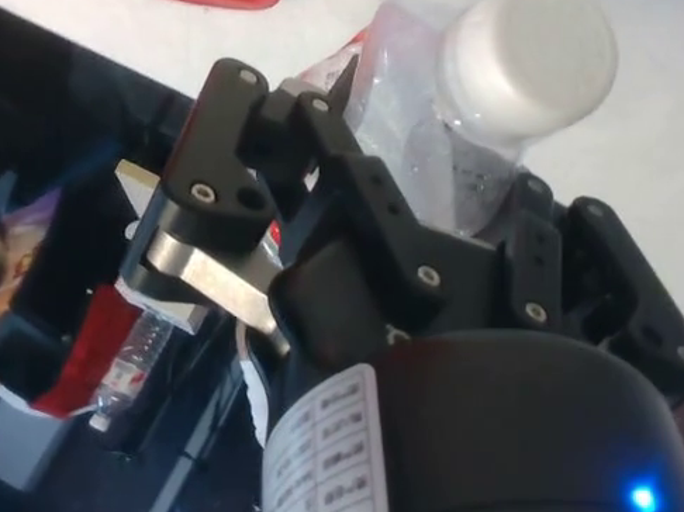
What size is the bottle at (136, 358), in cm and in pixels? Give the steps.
Actual size ~ 22.7 cm
Edge pixels: (96, 430), (159, 318)
Apparent size = sqrt((159 - 96)**2 + (430 - 318)**2) = 129 px
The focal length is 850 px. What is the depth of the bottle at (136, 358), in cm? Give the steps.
Depth = focal length * actual size / apparent size = 850 * 22.7 / 129 = 149.6 cm
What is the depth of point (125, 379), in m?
1.554
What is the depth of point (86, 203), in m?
2.101
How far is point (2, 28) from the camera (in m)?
1.503
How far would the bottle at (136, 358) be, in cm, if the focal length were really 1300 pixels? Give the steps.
Depth = focal length * actual size / apparent size = 1300 * 22.7 / 129 = 228.8 cm
